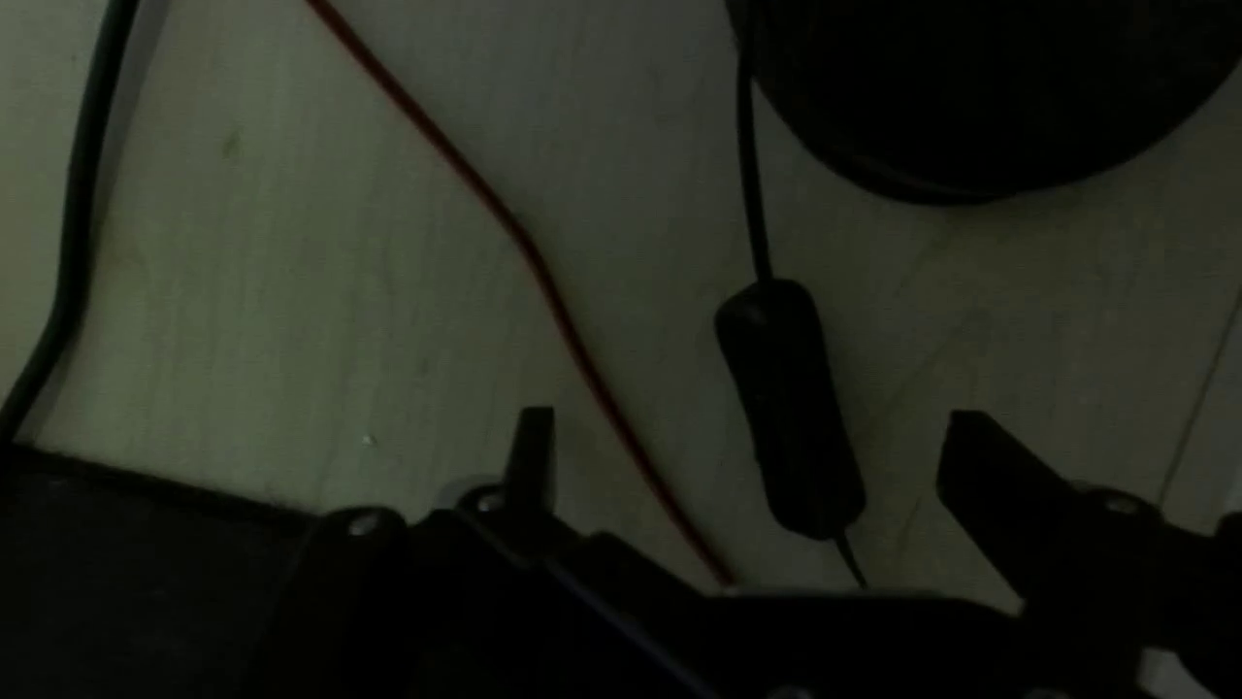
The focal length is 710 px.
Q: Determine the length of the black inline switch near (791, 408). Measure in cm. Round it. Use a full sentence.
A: Physically, the black inline switch near (791, 408) is about 6 cm in length.
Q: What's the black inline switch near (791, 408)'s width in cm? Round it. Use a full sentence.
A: The black inline switch near (791, 408) is approximately 2 cm in width.
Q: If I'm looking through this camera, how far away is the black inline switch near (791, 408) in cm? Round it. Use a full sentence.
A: The camera depth at the black inline switch near (791, 408) is 15 cm.
